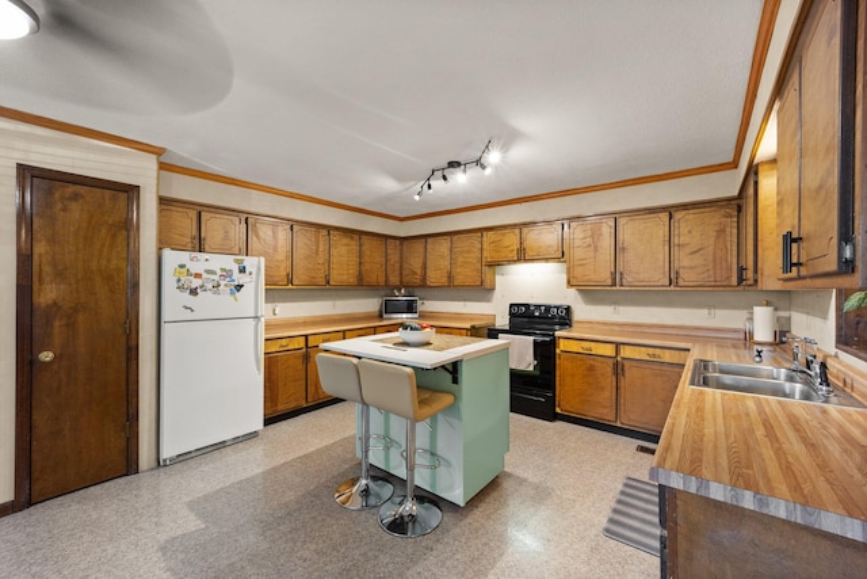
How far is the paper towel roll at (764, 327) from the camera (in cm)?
295.7
